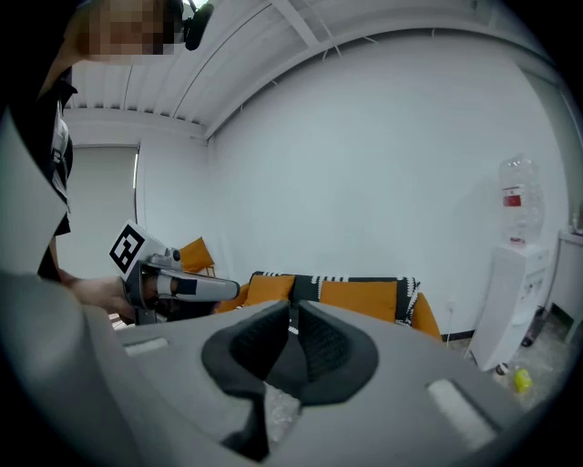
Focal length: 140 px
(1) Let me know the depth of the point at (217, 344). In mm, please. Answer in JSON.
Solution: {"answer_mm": 48}
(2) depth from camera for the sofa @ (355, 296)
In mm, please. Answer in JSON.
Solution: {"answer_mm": 861}
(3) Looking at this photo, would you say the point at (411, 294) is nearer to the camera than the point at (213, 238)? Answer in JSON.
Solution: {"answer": true}
